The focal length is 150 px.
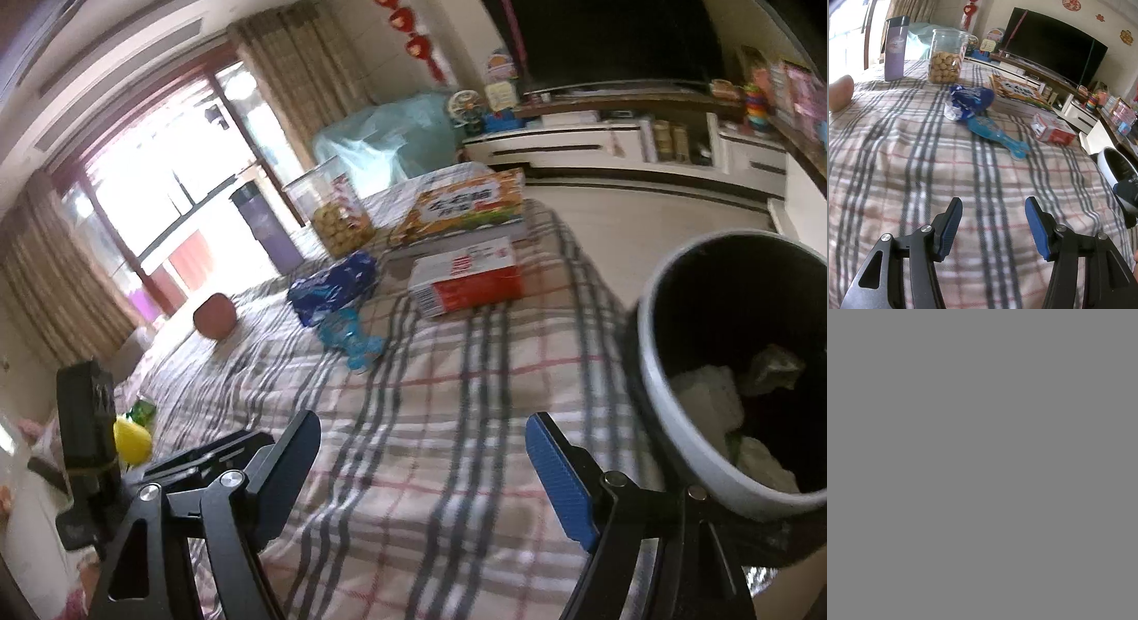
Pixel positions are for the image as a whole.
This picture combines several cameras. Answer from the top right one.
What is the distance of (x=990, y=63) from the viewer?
1556 millimetres

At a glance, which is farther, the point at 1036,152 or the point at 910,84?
the point at 910,84

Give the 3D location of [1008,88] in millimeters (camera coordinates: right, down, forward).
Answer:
(59, -166, 340)

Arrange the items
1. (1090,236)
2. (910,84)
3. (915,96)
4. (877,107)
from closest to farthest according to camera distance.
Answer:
(1090,236) → (877,107) → (915,96) → (910,84)

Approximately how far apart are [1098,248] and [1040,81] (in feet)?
5.927

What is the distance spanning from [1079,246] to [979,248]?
0.090 m

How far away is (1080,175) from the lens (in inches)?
8.26

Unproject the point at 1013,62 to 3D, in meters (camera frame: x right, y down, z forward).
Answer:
(0.330, -1.073, 1.441)

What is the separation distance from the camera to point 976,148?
7.83 inches

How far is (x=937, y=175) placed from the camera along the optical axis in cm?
15.6

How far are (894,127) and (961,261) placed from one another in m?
0.195

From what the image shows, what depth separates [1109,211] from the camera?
168 millimetres

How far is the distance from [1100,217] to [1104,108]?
138.9 cm

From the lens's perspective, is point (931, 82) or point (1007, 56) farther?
point (1007, 56)

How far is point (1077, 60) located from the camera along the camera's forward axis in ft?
3.753

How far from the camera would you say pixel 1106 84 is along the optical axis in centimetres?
122.5

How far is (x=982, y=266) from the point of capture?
0.339 feet
